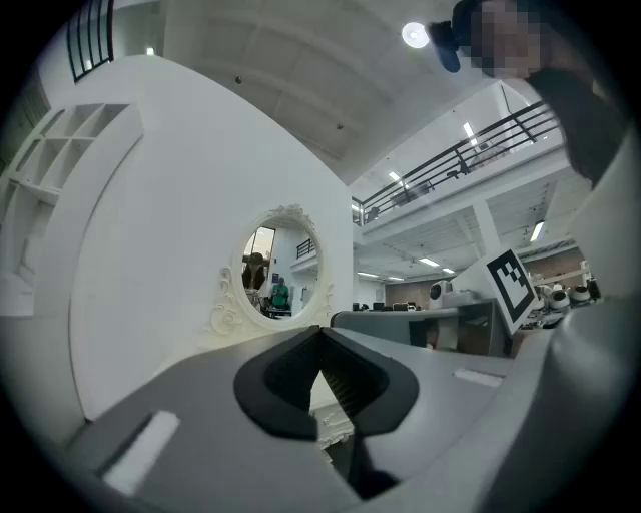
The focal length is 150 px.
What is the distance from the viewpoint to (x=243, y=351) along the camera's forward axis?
69 millimetres

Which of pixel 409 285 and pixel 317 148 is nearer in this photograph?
pixel 317 148

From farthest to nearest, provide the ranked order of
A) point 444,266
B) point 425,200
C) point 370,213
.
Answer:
point 444,266
point 370,213
point 425,200

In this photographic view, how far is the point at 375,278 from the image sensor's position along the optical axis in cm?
555.1

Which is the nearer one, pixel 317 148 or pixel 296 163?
pixel 296 163

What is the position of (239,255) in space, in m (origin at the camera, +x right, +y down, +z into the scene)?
(-0.394, 0.003, 0.690)

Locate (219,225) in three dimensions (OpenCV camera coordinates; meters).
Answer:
(-0.531, -0.157, 0.707)

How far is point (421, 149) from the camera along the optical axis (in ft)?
10.826

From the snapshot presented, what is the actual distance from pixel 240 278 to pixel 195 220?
0.391m

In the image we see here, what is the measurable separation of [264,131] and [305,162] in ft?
1.440

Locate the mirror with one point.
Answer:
(279, 270)

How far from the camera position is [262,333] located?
67.2cm

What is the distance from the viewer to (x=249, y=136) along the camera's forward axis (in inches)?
35.90

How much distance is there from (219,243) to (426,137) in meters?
5.143

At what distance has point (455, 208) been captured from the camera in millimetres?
2078

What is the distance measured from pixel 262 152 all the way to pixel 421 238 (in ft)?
12.663

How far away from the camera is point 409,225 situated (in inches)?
113.22

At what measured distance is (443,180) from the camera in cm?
264.2
